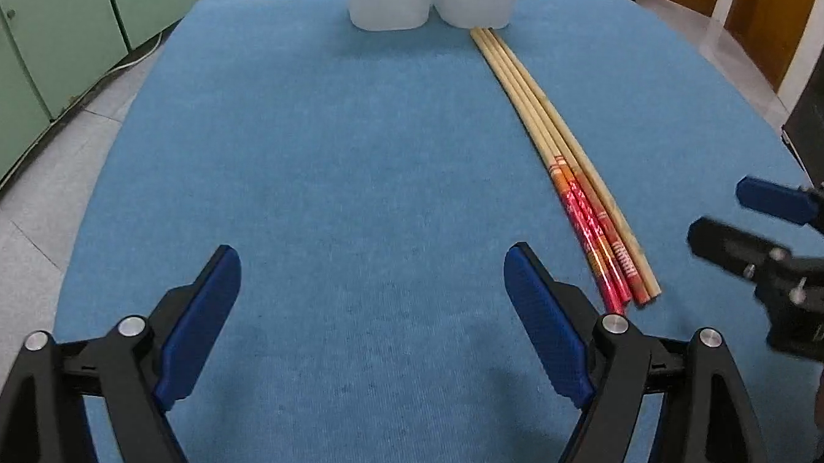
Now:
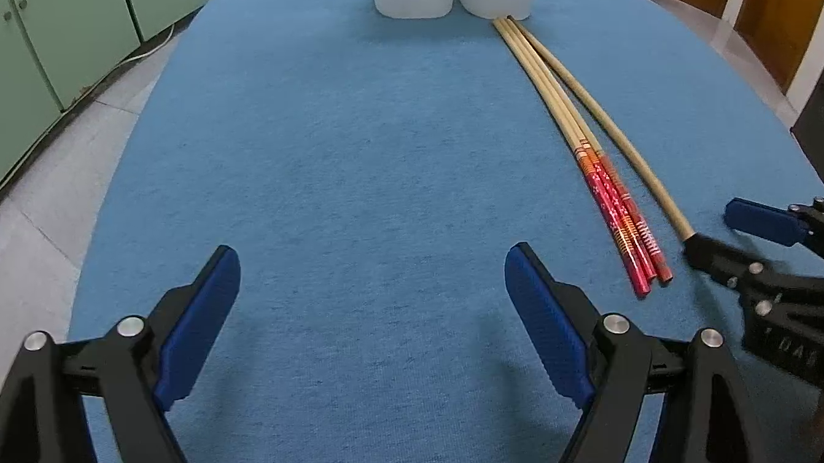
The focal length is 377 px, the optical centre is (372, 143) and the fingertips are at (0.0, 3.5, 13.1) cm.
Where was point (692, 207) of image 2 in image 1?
[674, 221]
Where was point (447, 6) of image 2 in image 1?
[423, 17]
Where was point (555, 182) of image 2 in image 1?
[529, 202]
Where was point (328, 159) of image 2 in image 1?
[298, 181]
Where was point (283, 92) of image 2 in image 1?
[256, 109]
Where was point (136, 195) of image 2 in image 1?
[117, 208]
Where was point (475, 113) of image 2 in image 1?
[448, 130]
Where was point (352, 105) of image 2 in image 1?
[324, 123]
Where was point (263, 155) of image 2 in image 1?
[235, 176]
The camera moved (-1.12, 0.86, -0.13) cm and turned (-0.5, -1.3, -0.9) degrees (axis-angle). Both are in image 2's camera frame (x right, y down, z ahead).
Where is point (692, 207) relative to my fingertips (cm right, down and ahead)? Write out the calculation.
In image 1: (674, 221)
Lens distortion: too large to triangulate
Estimated depth ~ 15.3 cm
Right of the camera ~ 18.0 cm
Down from the camera ~ 3.6 cm
Offset = (right, down, depth) - fingertips = (18.0, 3.6, 15.3) - (0.0, 3.5, 13.1) = (18.0, 0.1, 2.2) cm
Between the fingers? no
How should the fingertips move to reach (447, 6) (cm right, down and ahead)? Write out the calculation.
In image 1: (423, 17)
Lens distortion: too large to triangulate
Estimated depth ~ 29.4 cm
Right of the camera ~ 6.2 cm
Down from the camera ~ -11.4 cm
Offset = (right, down, depth) - fingertips = (6.2, -11.4, 29.4) - (0.0, 3.5, 13.1) = (6.2, -14.9, 16.3) cm
Between the fingers? no
